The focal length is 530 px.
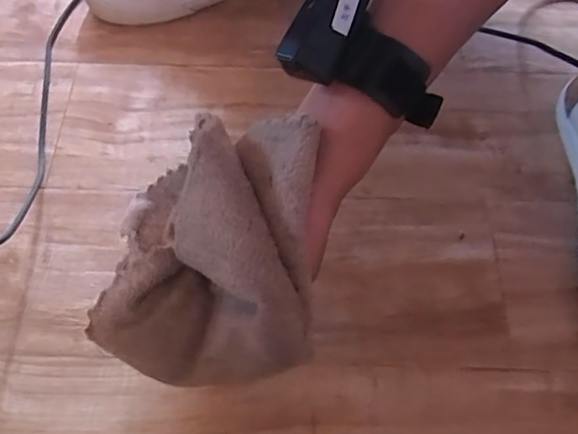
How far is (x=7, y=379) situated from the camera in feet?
1.308

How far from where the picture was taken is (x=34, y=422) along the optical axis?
38.6 centimetres

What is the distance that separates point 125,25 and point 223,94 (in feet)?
0.492

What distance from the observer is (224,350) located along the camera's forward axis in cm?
30.0

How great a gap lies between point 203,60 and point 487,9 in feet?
1.015

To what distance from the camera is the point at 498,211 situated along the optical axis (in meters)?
0.462

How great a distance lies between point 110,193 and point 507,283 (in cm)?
35.2

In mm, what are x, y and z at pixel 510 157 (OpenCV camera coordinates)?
(205, -55, 488)

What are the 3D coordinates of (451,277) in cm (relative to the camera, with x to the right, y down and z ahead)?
(13.6, 5.1, 44.2)

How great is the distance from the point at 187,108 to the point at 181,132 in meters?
0.028

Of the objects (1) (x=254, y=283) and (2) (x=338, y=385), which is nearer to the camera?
(1) (x=254, y=283)

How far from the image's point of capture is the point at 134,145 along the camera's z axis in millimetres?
497

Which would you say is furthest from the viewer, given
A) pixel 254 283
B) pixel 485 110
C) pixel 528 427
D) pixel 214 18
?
pixel 214 18

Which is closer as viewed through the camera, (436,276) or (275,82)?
(436,276)

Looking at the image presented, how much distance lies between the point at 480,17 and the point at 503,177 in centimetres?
19.2

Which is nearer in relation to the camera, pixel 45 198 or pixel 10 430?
pixel 10 430

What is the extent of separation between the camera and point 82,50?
0.546 meters

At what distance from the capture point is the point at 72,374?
402mm

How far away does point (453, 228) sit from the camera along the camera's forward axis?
0.458 m

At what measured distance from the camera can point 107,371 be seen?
1.319 ft

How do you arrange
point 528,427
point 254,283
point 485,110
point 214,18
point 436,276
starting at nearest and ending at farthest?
point 254,283 → point 528,427 → point 436,276 → point 485,110 → point 214,18

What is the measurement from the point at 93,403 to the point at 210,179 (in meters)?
0.210

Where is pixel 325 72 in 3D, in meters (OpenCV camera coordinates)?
(0.021, -0.083, 0.303)
